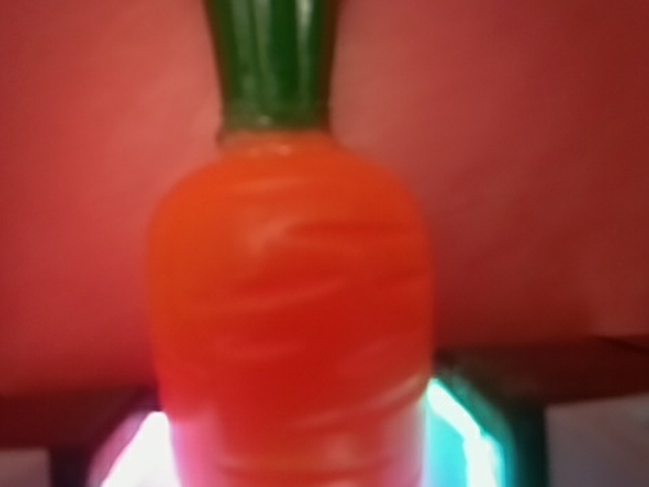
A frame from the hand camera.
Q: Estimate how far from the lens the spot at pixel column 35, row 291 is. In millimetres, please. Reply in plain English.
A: The camera is 76 millimeters from the spot at pixel column 35, row 291.
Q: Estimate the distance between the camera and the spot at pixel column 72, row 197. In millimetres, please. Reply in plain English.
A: Maybe 75 millimeters.
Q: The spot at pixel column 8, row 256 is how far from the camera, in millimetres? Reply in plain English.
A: It's roughly 75 millimeters from the lens.
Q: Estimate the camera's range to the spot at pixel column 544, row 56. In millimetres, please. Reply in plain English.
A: 78 millimeters, roughly.
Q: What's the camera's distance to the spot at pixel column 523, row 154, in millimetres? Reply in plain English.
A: It's roughly 79 millimeters from the lens.
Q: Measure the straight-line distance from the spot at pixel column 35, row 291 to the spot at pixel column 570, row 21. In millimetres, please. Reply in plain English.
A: Best guess: 104 millimeters.
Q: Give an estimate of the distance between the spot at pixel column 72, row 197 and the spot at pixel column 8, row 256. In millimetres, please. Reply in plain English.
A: roughly 16 millimeters
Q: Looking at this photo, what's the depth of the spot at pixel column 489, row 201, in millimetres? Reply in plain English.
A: The camera is 79 millimeters from the spot at pixel column 489, row 201.
